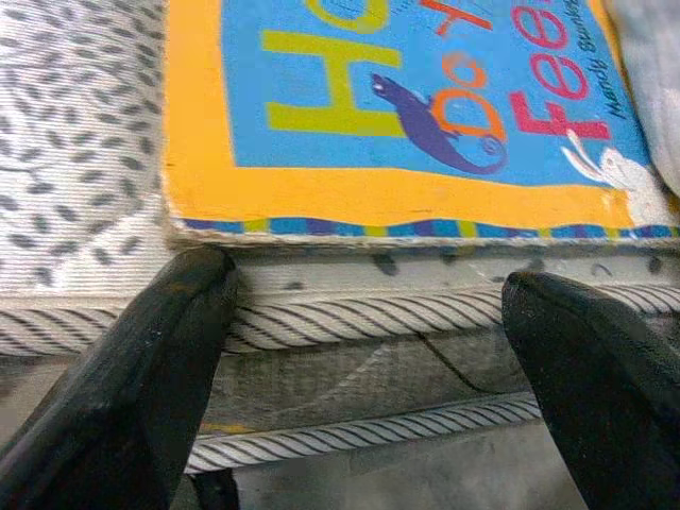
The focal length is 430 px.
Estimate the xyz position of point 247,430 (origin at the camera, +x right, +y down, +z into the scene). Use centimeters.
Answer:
(-2.7, 5.0, 12.4)

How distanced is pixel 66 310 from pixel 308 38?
0.090m

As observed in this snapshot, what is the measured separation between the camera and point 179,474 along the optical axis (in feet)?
0.240

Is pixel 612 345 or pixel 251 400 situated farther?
pixel 251 400

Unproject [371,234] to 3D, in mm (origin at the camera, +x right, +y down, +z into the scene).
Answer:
(7, -6, 105)

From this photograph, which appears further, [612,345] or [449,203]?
[449,203]

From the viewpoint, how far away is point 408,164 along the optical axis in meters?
0.114

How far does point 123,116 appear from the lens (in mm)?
111

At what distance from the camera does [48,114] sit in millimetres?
107

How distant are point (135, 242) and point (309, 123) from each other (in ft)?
0.165

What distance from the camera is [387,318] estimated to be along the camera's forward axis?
107 mm

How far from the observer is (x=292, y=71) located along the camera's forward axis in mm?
112

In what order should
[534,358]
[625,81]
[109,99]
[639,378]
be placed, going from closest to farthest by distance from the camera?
1. [639,378]
2. [534,358]
3. [109,99]
4. [625,81]

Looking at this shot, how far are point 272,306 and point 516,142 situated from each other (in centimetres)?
8.9

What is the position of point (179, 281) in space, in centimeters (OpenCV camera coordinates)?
(-2.9, 0.4, 7.6)

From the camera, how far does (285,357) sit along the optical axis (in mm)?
108

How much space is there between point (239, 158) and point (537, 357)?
0.257 feet

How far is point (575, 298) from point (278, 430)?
0.087 m

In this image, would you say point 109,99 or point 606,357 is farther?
point 109,99

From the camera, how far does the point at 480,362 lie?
0.408ft

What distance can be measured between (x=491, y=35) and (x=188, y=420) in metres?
0.146

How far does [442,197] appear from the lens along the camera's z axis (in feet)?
0.375

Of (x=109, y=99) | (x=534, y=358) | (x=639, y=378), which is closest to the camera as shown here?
(x=639, y=378)
